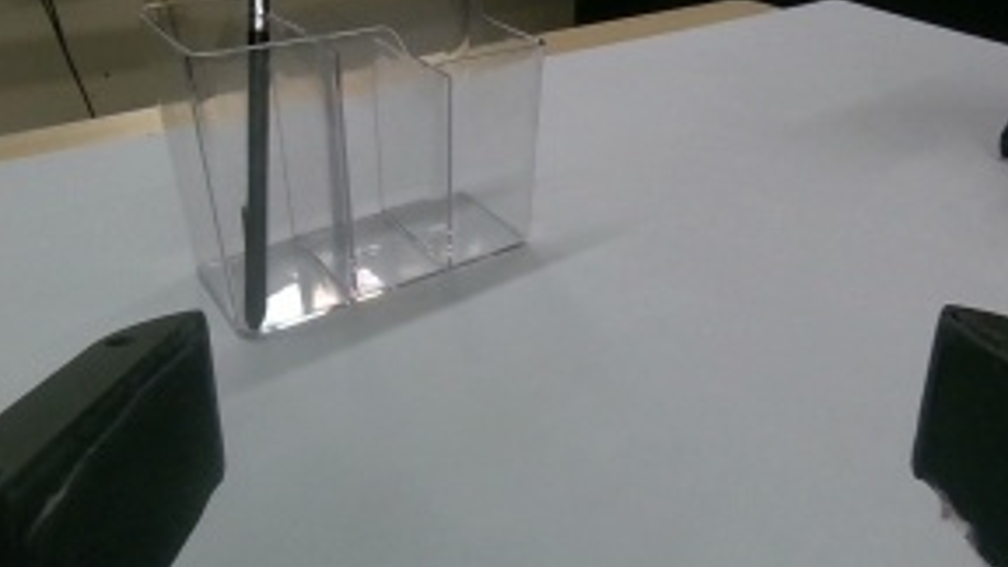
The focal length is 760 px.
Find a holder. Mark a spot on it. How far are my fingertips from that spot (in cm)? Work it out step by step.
Where the fingertips would meet: pixel (556, 341), depth: about 11.4 cm
Holder: pixel (400, 75), depth: about 24.5 cm
Ahead = object depth - fingertip depth = 24.5 - 11.4 = 13.1 cm
Right of the fingertips: about -3.9 cm
Down from the fingertips: about -7.7 cm
Distance = sqrt(ahead^2 + right^2 + down^2) = sqrt(13.1^2 + (-3.9)^2 + (-7.7)^2) = 15.7 cm
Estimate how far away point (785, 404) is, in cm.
24.9
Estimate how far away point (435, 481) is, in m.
0.22
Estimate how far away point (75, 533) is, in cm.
6.3
